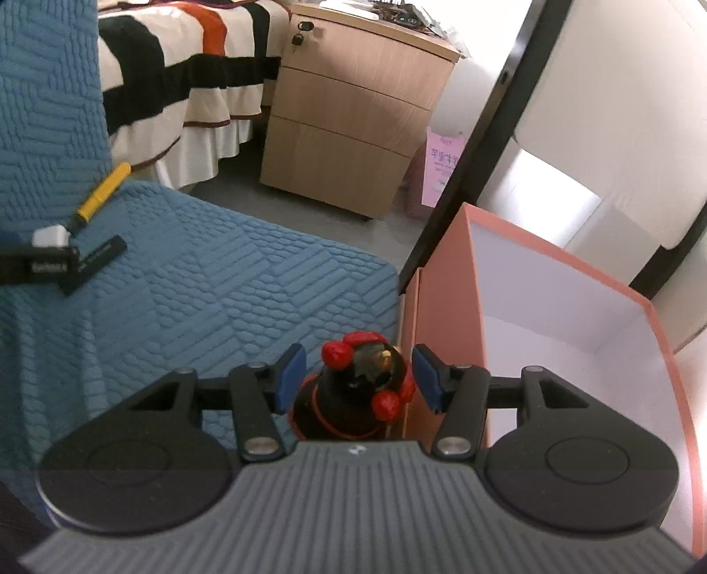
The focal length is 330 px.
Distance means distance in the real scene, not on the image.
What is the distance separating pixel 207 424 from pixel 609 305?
1.416 ft

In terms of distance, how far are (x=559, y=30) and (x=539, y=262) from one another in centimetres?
22.1

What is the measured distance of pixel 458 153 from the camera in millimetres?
1130

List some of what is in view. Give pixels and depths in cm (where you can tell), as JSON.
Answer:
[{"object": "pink carton", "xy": [442, 168], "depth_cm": 109.8}, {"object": "textured blue sofa", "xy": [221, 287], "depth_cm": 27.9}, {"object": "charger", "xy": [51, 236]}, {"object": "striped bedspread", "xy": [186, 66], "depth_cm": 42.7}, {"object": "wooden drawer cabinet", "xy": [353, 119], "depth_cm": 79.3}, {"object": "pink box", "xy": [552, 335], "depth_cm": 36.3}]

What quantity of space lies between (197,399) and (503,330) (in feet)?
1.136

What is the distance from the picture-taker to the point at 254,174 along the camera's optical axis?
1023mm

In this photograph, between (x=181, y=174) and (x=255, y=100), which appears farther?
(x=255, y=100)

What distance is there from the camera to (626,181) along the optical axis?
0.246 meters

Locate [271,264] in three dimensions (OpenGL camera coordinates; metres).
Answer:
(-0.088, 0.008, -0.313)

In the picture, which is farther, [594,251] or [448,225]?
[594,251]

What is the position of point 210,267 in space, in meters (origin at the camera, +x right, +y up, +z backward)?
(-0.145, 0.004, -0.289)

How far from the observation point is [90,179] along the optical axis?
0.271 m

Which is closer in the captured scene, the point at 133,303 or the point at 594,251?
the point at 133,303

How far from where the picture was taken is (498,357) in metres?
0.322

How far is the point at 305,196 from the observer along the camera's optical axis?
1.044 meters

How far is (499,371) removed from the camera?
1.020 feet

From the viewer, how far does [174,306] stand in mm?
252

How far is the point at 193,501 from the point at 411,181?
119.7 cm
